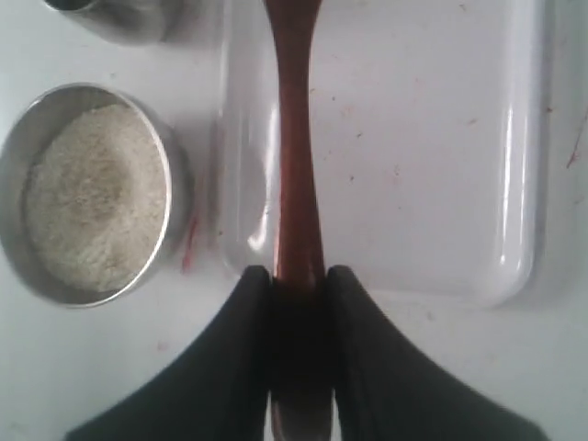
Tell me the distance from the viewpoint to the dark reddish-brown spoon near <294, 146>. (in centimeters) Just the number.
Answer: 11.6
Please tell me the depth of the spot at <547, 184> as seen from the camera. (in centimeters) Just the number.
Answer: 26.6
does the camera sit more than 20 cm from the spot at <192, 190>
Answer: Yes
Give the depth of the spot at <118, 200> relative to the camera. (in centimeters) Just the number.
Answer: 32.5
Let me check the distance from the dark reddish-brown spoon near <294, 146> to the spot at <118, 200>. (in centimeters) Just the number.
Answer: 24.4
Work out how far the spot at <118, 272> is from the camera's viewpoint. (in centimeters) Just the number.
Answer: 32.0
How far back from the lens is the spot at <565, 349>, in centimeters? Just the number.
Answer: 25.8
